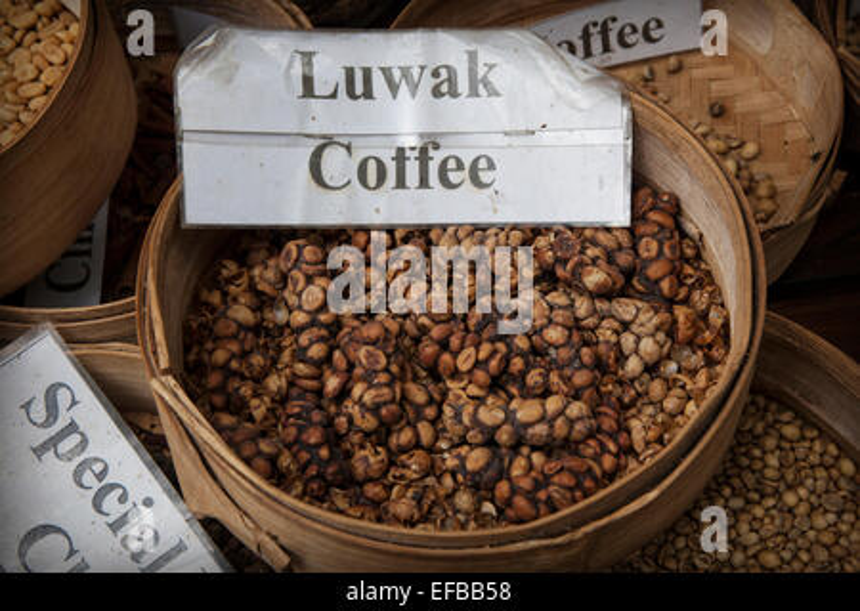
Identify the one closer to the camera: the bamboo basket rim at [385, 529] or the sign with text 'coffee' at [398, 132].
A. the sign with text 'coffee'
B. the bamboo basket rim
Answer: B
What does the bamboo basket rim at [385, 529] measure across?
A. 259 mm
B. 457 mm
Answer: A
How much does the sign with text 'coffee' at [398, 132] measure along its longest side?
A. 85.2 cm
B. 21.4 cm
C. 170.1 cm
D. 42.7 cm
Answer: B
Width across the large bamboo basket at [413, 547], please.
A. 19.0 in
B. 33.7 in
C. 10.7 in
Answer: C
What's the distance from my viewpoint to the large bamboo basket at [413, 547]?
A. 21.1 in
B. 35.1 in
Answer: A
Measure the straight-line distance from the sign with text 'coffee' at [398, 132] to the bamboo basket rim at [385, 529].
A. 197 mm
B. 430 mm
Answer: A
